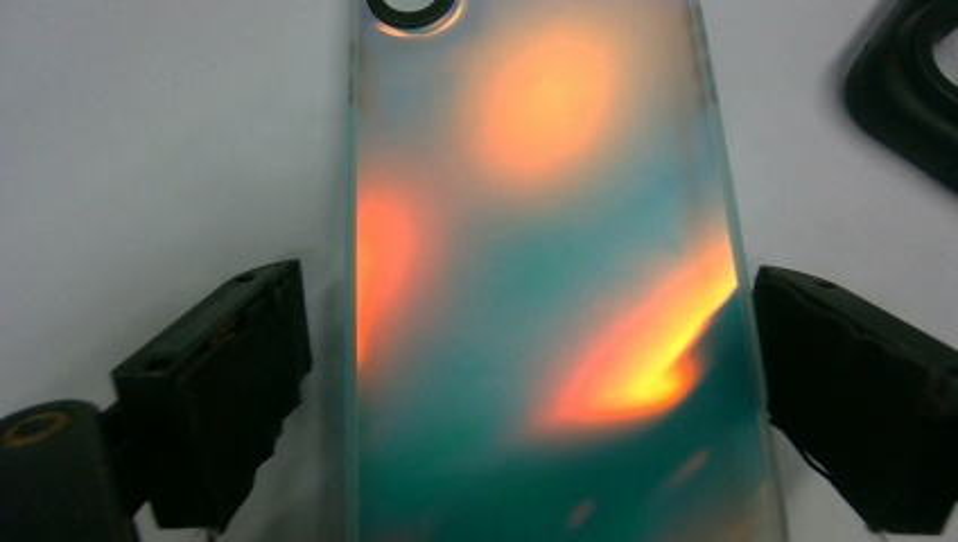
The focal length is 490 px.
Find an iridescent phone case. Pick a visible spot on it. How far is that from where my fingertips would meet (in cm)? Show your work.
Where the fingertips would meet: at (523, 299), depth ≈ 11.2 cm
Iridescent phone case: at (556, 421), depth ≈ 8.5 cm
Ahead = object depth - fingertip depth = 8.5 - 11.2 = -2.7 cm
Right of the fingertips ≈ 0.3 cm
Down from the fingertips ≈ 1.9 cm
Distance = √(ahead² + right² + down²) = √((-2.7)² + 0.3² + 1.9²) = 3.3 cm
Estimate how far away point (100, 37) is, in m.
0.111
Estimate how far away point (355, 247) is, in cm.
10.0
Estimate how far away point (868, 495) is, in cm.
6.5
